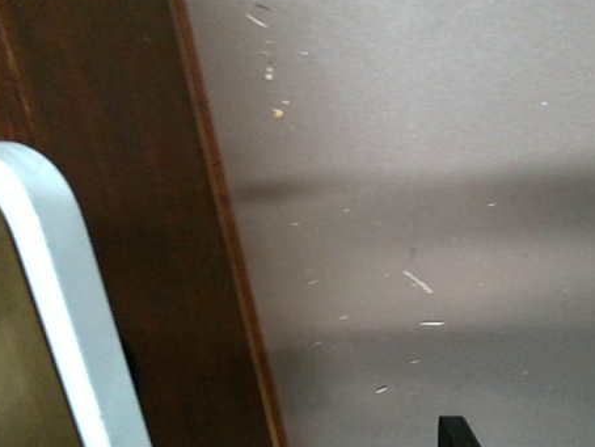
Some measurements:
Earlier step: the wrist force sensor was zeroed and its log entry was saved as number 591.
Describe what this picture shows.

A grey surface scattered with small pale crumbs and slivers lies beside a dark brown wooden panel, with a rounded silver metal piece at the left and a small black object at the bottom edge.

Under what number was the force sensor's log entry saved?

The log entry was saved as number 591.

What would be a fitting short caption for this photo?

Crumbs beside dark wood

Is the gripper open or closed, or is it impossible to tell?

Can't tell from this view

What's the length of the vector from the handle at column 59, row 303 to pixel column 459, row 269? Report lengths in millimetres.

174 mm

